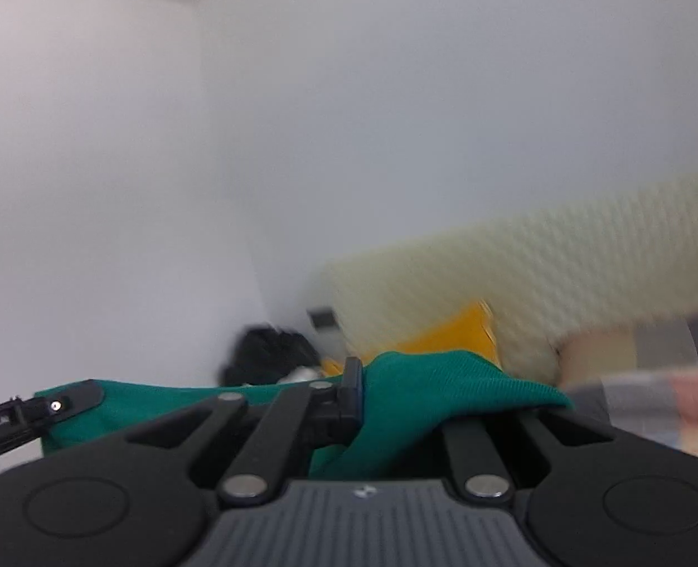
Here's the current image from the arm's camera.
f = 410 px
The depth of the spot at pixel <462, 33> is 104 cm.
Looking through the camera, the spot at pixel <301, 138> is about 145 cm away.
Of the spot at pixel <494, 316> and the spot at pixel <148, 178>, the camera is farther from the spot at pixel <148, 178>.
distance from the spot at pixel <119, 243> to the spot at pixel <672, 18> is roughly 192 cm
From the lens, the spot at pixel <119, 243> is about 135 cm away.
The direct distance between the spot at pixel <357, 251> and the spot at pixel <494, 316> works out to 54 cm.
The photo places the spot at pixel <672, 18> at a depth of 68 cm.
